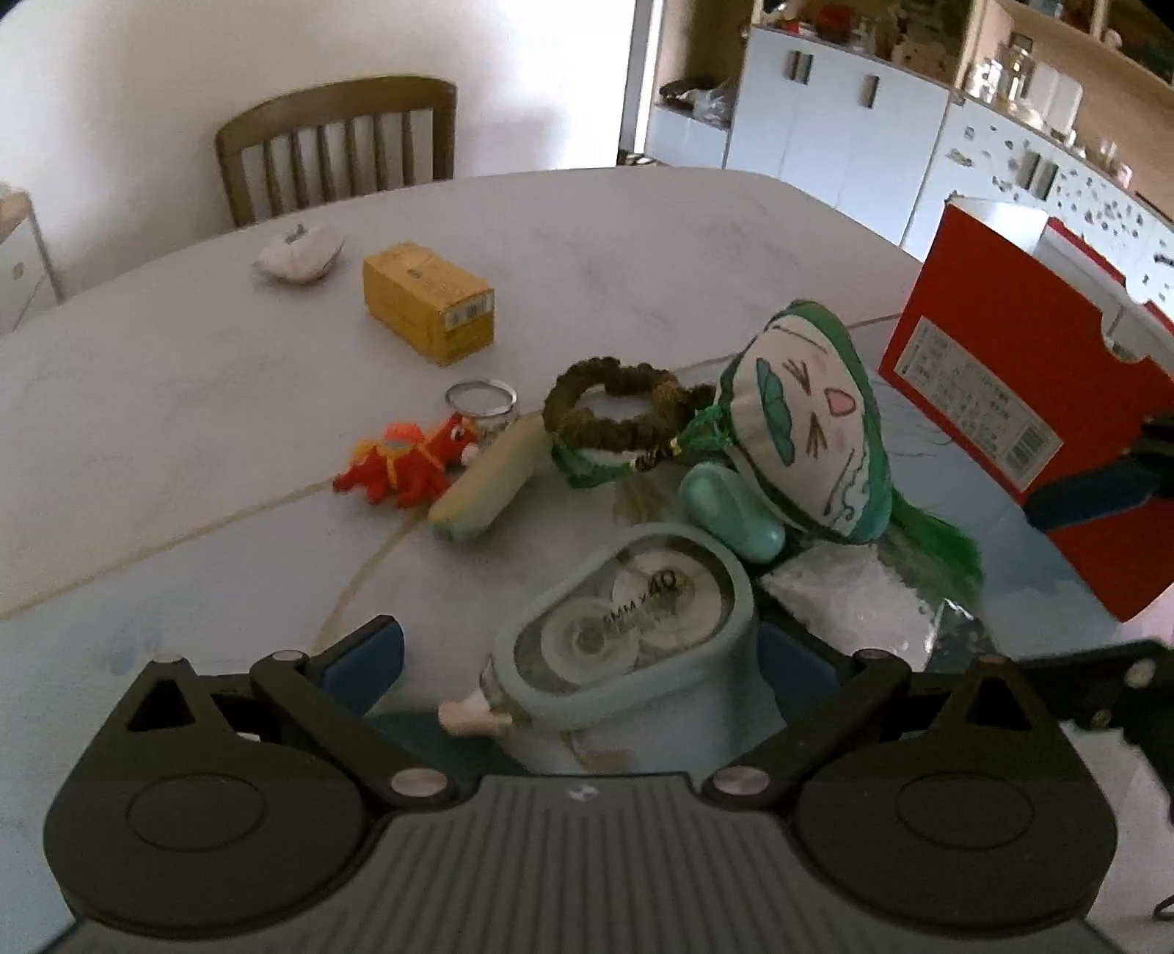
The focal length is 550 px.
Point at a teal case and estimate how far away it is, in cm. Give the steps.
Pixel: (734, 507)
Edges: (685, 475), (783, 549)
Size in pixels = √((783 − 685)² + (549 − 475)²) = 123 px
Real size ≈ 4.0 cm
Distance from the camera = focal length × real size / size in pixels = 550 × 4.0 / 123 = 17.9 cm
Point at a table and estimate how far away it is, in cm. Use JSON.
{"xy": [184, 382], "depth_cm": 22.2}
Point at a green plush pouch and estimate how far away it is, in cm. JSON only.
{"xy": [808, 426], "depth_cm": 13.9}
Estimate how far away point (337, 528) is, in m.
0.18
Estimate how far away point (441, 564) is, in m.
0.17
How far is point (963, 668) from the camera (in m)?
0.16
